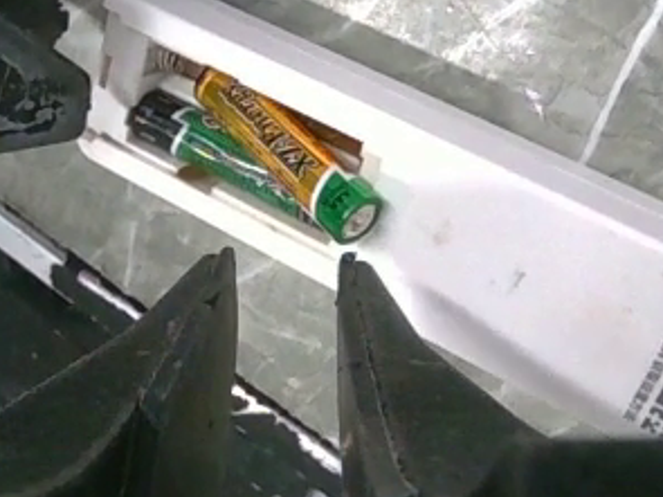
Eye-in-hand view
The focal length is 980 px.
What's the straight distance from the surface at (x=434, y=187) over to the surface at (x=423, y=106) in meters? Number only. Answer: 0.016
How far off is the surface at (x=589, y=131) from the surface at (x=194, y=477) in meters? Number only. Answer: 0.097
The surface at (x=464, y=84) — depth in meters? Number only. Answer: 0.174
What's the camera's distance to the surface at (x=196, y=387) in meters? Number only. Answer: 0.105
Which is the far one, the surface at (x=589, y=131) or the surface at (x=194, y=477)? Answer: surface at (x=589, y=131)
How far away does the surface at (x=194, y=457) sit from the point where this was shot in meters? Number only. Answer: 0.104
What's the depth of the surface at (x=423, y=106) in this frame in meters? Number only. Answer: 0.168
